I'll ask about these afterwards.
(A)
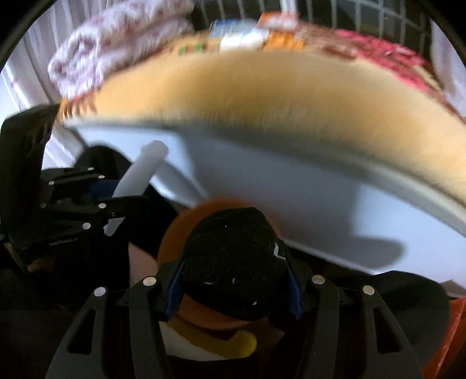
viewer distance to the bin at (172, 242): 0.336 m
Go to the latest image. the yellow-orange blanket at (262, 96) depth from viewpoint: 0.123 m
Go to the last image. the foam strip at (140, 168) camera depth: 0.142 m
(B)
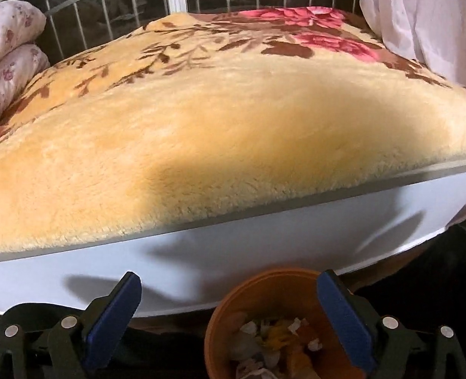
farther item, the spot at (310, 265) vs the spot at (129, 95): The spot at (310, 265)
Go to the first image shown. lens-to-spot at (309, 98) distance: 0.108 m
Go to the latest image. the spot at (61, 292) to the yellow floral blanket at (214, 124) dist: 0.383 m
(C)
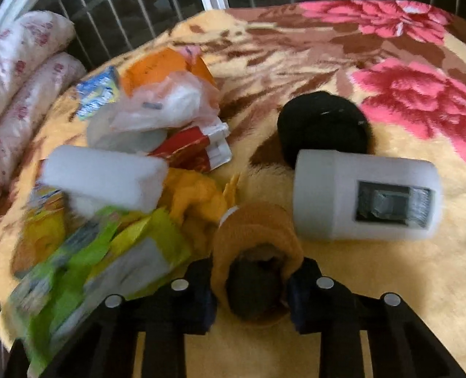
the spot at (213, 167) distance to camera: 0.174 m
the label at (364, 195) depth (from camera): 0.087 m
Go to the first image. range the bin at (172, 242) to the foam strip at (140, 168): 0.226 m
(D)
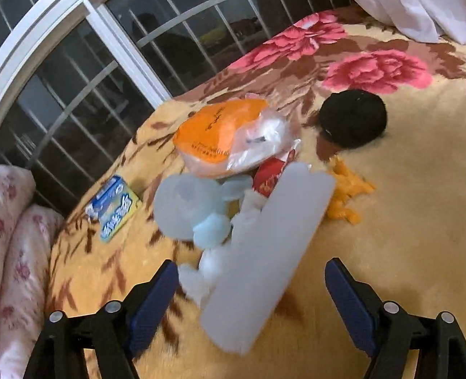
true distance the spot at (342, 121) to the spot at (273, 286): 0.153 m
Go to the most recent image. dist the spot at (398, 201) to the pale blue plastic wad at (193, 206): 0.156 m
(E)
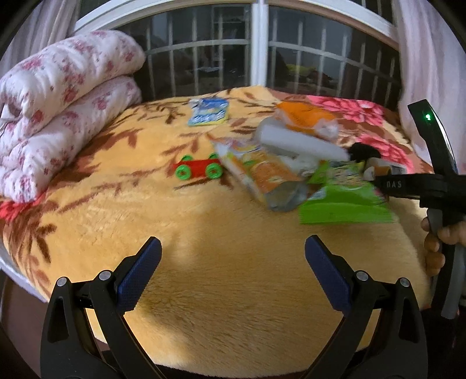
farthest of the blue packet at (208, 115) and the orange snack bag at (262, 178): The blue packet
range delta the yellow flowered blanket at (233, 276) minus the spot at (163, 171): -0.121 m
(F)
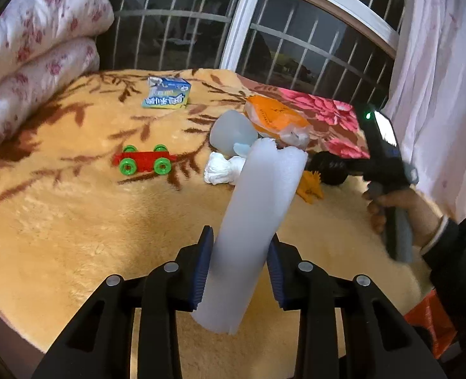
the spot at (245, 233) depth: 0.093 m
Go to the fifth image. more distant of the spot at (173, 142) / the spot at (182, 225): The spot at (173, 142)
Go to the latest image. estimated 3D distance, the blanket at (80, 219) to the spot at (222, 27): 0.740 m
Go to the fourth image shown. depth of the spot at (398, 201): 0.126 m
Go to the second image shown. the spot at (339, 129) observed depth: 0.150 m
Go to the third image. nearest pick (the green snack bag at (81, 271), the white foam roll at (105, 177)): The green snack bag
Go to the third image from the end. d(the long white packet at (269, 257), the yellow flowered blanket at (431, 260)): 0.095 m
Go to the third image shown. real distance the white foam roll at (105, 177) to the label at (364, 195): 0.139 m
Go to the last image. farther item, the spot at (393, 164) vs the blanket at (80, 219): The spot at (393, 164)
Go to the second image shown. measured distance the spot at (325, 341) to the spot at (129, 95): 0.502 m
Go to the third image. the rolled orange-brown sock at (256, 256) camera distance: 0.084 m
